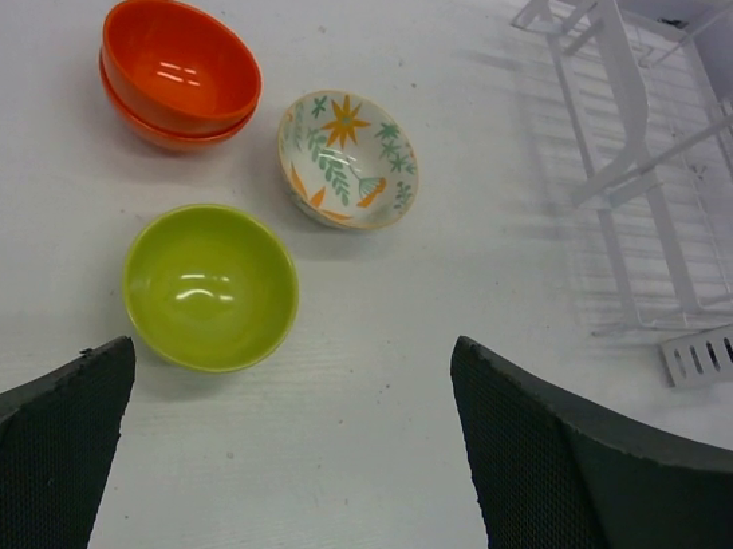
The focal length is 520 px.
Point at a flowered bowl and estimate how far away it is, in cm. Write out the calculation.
Position in the image: (347, 160)
Edge pixels: (348, 94), (348, 228)
Span in the image = 228 - 94 = 134 px
Actual span ≈ 11.0 cm
Distance from the camera = focal length · actual span / span in the image = 520 · 11.0 / 134 = 42.7 cm
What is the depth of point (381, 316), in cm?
43.3
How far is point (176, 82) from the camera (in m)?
0.395
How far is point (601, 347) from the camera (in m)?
0.518
